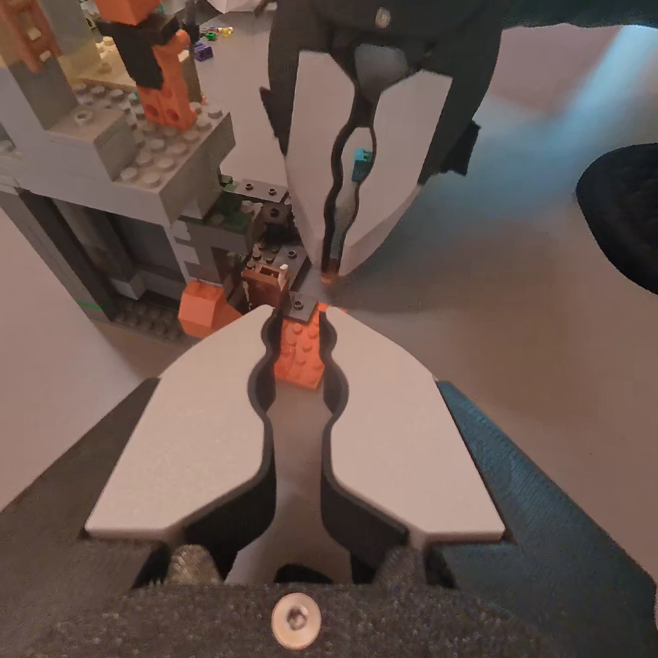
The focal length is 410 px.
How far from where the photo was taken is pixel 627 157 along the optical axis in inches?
10.64

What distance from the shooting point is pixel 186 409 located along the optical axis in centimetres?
8.3

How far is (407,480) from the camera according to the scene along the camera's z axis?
7.2 cm

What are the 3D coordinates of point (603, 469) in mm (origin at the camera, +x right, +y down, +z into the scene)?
(111, 58, 172)

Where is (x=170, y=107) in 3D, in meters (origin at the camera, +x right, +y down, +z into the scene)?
(-0.052, -0.071, 0.130)

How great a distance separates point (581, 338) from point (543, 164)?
0.485 feet

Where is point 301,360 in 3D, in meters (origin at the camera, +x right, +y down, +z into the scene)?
(-0.014, 0.016, 0.193)

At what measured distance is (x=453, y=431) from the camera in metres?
0.083

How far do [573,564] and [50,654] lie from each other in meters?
0.069

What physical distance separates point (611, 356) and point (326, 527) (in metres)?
0.188

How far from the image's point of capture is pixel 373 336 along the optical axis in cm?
11.2

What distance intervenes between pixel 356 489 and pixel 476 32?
0.176 m

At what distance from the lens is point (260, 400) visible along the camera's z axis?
0.099 m

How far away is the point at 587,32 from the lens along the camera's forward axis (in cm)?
42.4

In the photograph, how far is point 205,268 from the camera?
0.166m

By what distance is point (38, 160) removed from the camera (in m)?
0.123

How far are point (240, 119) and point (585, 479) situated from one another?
0.326 meters
